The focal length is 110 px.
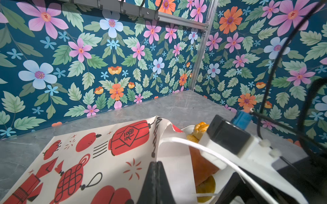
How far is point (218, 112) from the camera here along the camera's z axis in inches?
25.52

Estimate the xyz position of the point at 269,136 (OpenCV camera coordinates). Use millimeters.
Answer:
(518, 144, 524)

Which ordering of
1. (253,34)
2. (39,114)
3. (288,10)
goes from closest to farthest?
(39,114)
(288,10)
(253,34)

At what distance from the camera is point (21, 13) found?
30.4 cm

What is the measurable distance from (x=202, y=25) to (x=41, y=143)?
35.78 inches

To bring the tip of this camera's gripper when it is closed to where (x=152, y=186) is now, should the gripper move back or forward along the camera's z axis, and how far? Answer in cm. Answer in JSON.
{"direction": "back", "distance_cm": 2.6}

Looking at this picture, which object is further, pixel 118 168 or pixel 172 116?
pixel 172 116

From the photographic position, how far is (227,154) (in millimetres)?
114

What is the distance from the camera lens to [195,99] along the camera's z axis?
756 millimetres

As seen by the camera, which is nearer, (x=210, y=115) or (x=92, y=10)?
(x=92, y=10)

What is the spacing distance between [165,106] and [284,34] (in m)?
0.607

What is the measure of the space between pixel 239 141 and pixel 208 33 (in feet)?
2.659

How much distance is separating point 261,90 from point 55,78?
930 mm

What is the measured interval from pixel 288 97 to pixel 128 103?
780 millimetres

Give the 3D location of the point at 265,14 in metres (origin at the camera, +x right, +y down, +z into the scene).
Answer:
(0.500, -0.385, 0.525)

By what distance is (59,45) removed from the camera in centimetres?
37.4

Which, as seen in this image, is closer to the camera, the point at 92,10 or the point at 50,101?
the point at 92,10

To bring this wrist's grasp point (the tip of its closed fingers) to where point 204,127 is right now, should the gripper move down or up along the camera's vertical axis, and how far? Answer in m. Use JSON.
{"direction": "down", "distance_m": 0.027}

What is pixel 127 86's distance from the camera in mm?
584

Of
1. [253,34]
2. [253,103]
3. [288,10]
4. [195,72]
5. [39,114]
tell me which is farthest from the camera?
[195,72]

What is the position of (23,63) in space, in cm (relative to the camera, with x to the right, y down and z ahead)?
(-40.3, -11.2, 34.3)

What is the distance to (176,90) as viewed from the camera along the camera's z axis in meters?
0.833

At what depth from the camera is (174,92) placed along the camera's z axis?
0.834 metres

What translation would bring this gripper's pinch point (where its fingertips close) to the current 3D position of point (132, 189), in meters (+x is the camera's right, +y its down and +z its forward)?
(-0.021, 0.021, 0.008)

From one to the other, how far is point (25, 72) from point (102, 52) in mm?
238

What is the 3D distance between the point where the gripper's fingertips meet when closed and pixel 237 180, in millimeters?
127

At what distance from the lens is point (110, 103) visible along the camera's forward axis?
22.26 inches
